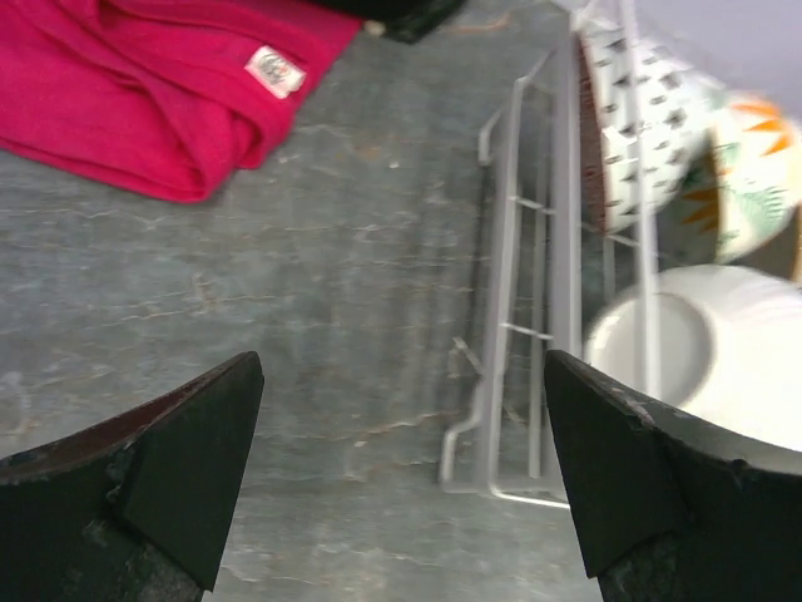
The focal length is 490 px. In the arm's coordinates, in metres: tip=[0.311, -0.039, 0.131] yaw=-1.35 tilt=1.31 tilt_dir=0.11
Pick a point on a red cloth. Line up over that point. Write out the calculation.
Red cloth: at (132, 94)
Where the gripper would land: (315, 424)
Offset right in the picture ~ -0.112 m
Offset up in the picture ~ 0.156 m
Picture right, in the arm's axes = (cos(yaw), sin(yaw)) = (cos(-1.35), sin(-1.35)) = (0.219, -0.976)
Picture up, in the arm's axes = (-sin(yaw), cos(yaw)) = (0.976, 0.219)
Move = offset right * picture right + offset up * picture up = -0.112 * (0.219, -0.976) + 0.156 * (0.976, 0.219) = (0.128, 0.143) m
Target = tip + move = (0.311, -0.039) + (0.128, 0.143) = (0.439, 0.104) m
Length of the move = sqrt(0.128**2 + 0.143**2) = 0.192 m
Lined up to begin with (within 0.02 m)? 0.192 >= 0.02, so no
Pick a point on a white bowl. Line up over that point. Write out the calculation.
White bowl: at (731, 319)
Where the gripper would land: (315, 424)
Offset right in the picture ~ 0.128 m
Offset up in the picture ~ 0.026 m
Picture right, in the arm's axes = (cos(yaw), sin(yaw)) = (cos(-1.35), sin(-1.35)) = (0.219, -0.976)
Picture up, in the arm's axes = (-sin(yaw), cos(yaw)) = (0.976, 0.219)
Move = offset right * picture right + offset up * picture up = 0.128 * (0.219, -0.976) + 0.026 * (0.976, 0.219) = (0.053, -0.119) m
Target = tip + move = (0.311, -0.039) + (0.053, -0.119) = (0.364, -0.158) m
Length of the move = sqrt(0.053**2 + (-0.119)**2) = 0.130 m
Lined up to begin with (within 0.02 m)? 0.130 >= 0.02, so no
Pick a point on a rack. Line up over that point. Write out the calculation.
Rack: at (560, 291)
Where the gripper would land: (315, 424)
Offset right in the picture ~ 0.077 m
Offset up in the picture ~ 0.043 m
Picture right, in the arm's axes = (cos(yaw), sin(yaw)) = (cos(-1.35), sin(-1.35)) = (0.219, -0.976)
Picture up, in the arm's axes = (-sin(yaw), cos(yaw)) = (0.976, 0.219)
Move = offset right * picture right + offset up * picture up = 0.077 * (0.219, -0.976) + 0.043 * (0.976, 0.219) = (0.059, -0.066) m
Target = tip + move = (0.311, -0.039) + (0.059, -0.066) = (0.370, -0.105) m
Length of the move = sqrt(0.059**2 + (-0.066)**2) = 0.089 m
Lined up to begin with (within 0.02 m)? 0.089 >= 0.02, so no
